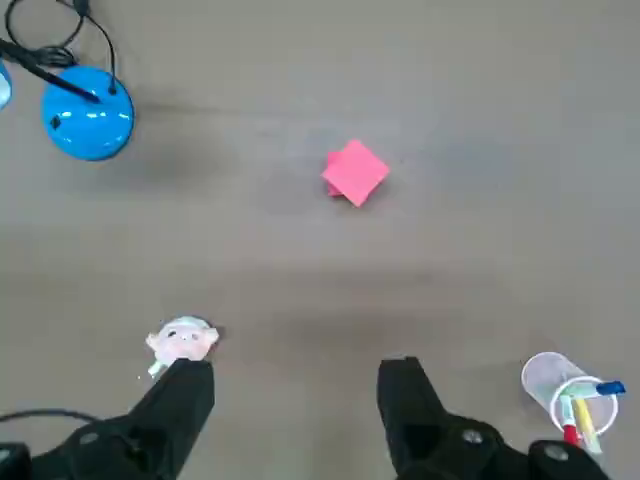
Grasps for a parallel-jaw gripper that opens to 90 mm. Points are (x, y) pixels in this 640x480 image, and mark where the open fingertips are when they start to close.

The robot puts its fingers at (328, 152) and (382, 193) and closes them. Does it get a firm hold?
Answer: Yes

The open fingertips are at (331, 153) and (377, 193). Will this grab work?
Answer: Yes

